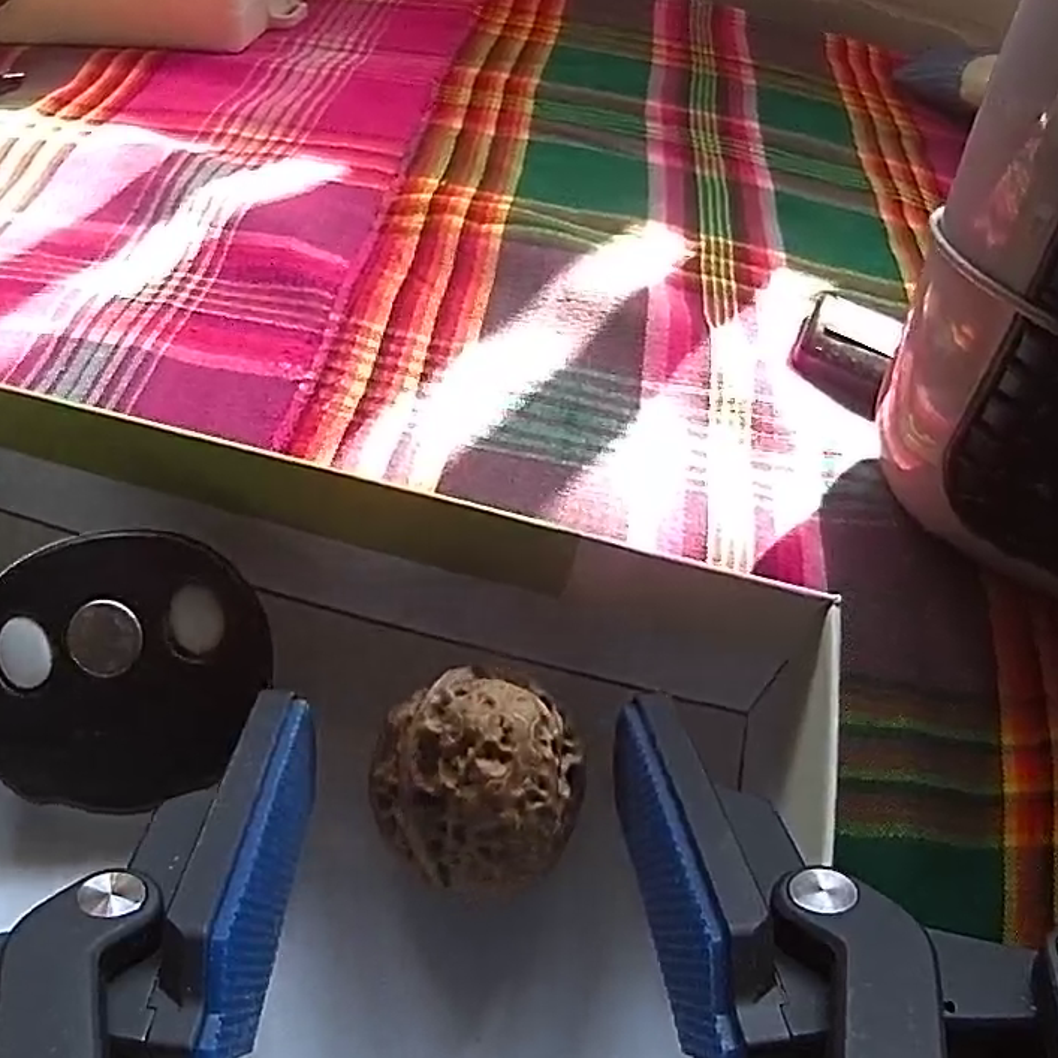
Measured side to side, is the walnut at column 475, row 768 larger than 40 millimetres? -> no
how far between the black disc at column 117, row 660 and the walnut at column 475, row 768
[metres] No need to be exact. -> 0.05 metres
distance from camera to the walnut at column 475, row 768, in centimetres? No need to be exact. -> 11 centimetres
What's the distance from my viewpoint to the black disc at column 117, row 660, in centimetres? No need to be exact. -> 12 centimetres
